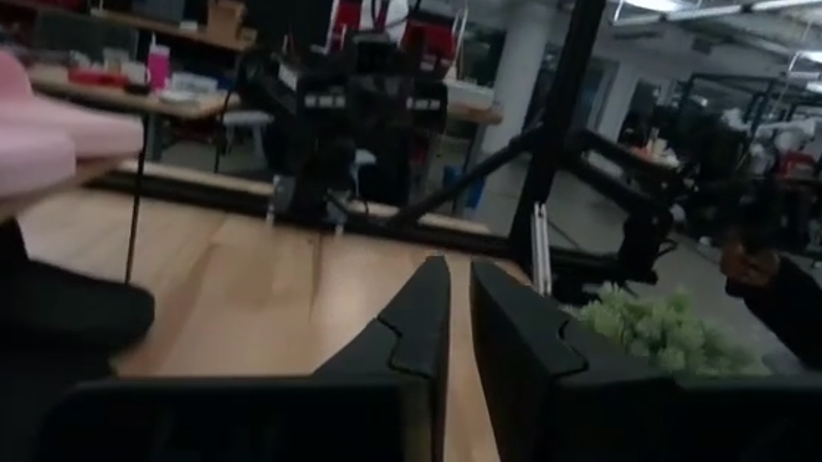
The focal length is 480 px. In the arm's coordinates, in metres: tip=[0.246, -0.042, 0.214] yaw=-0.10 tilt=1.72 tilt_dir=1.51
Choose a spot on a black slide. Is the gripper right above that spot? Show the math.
Black slide: at (31, 315)
Spot straight below the gripper: below the picture
Gap right in the picture ≈ -0.272 m
Gap up in the picture ≈ 0.234 m
Picture right, in the arm's axes = (cos(yaw), sin(yaw)) = (cos(-0.10), sin(-0.10)) = (0.995, -0.100)
Picture up, in the arm's axes = (-sin(yaw), cos(yaw)) = (0.100, 0.995)
Move = gap right × picture right + gap up × picture up = -0.272 × (0.995, -0.100) + 0.234 × (0.100, 0.995) = (-0.247, 0.260) m
New position = tip + move = (0.246, -0.042) + (-0.247, 0.260) = (-0.001, 0.218) m
Length of the move = √((-0.247)² + 0.260²) = 0.359 m
Lined up (within 0.02 m)? 0.359 ≥ 0.02, so no
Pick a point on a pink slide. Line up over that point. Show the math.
Pink slide: at (3, 153)
Spot straight below the gripper: below the picture
Gap right in the picture ≈ -0.233 m
Gap up in the picture ≈ 0.151 m
Picture right, in the arm's axes = (cos(yaw), sin(yaw)) = (cos(-0.10), sin(-0.10)) = (0.995, -0.100)
Picture up, in the arm's axes = (-sin(yaw), cos(yaw)) = (0.100, 0.995)
Move = gap right × picture right + gap up × picture up = -0.233 × (0.995, -0.100) + 0.151 × (0.100, 0.995) = (-0.217, 0.174) m
New position = tip + move = (0.246, -0.042) + (-0.217, 0.174) = (0.029, 0.132) m
Length of the move = √((-0.217)² + 0.174²) = 0.278 m
Lined up already (within 0.02 m)? 0.278 ≥ 0.02, so no
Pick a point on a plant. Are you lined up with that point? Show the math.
Plant: at (663, 330)
Spot straight below the gripper: below the picture
Gap right in the picture ≈ 0.203 m
Gap up in the picture ≈ 0.233 m
Picture right, in the arm's axes = (cos(yaw), sin(yaw)) = (cos(-0.10), sin(-0.10)) = (0.995, -0.100)
Picture up, in the arm's axes = (-sin(yaw), cos(yaw)) = (0.100, 0.995)
Move = gap right × picture right + gap up × picture up = 0.203 × (0.995, -0.100) + 0.233 × (0.100, 0.995) = (0.225, 0.212) m
New position = tip + move = (0.246, -0.042) + (0.225, 0.212) = (0.471, 0.170) m
Length of the move = √(0.225² + 0.212²) = 0.309 m
Lined up (within 0.02 m)? 0.309 ≥ 0.02, so no
